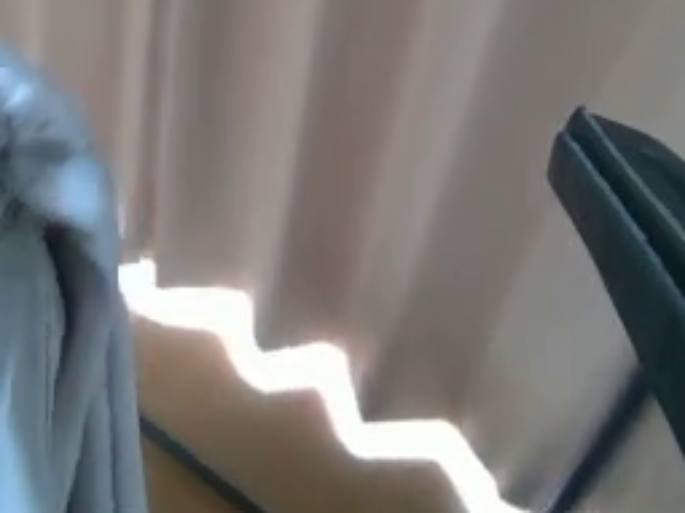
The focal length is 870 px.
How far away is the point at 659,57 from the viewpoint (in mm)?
771

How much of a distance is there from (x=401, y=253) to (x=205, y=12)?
351mm

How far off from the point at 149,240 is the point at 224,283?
124 millimetres

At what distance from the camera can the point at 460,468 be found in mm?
1139

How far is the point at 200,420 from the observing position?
1123 mm

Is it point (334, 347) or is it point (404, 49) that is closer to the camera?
point (404, 49)

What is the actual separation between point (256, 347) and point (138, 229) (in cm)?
23.6

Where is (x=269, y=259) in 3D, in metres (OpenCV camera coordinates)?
(-0.094, 0.003, 1.131)

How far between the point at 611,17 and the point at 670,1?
0.046 metres

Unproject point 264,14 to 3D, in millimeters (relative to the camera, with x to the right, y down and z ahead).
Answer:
(-81, -254, 907)

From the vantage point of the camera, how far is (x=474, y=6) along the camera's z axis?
81.1cm

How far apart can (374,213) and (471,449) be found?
34.8cm

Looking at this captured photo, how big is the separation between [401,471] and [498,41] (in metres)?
0.553

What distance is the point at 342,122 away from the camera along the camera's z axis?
95.1 cm

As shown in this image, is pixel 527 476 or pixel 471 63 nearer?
pixel 471 63

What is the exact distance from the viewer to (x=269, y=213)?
3.554 ft

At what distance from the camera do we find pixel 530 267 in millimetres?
961

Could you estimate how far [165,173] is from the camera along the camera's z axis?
1116 mm

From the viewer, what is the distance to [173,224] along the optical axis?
3.837 ft

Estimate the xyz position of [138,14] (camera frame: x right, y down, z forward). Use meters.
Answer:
(-0.234, -0.280, 0.978)

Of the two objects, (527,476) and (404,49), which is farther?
(527,476)
